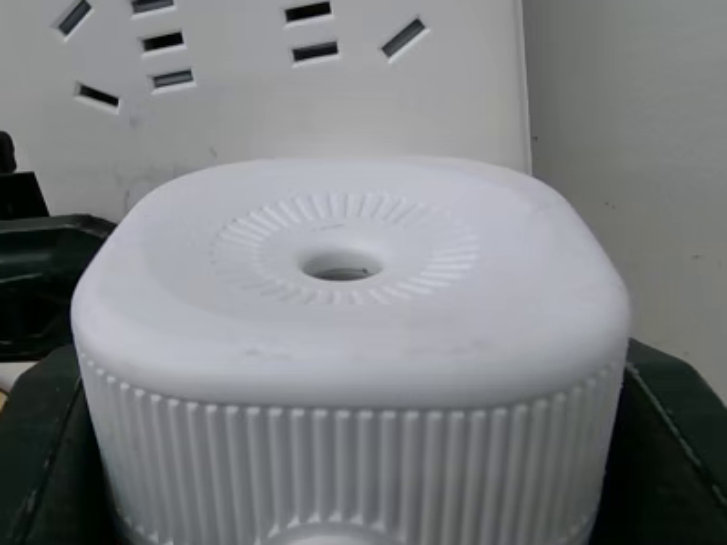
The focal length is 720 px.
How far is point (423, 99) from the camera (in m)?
0.11
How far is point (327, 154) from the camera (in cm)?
11.5
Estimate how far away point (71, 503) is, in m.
0.07
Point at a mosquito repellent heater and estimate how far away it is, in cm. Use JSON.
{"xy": [348, 387], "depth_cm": 5.8}
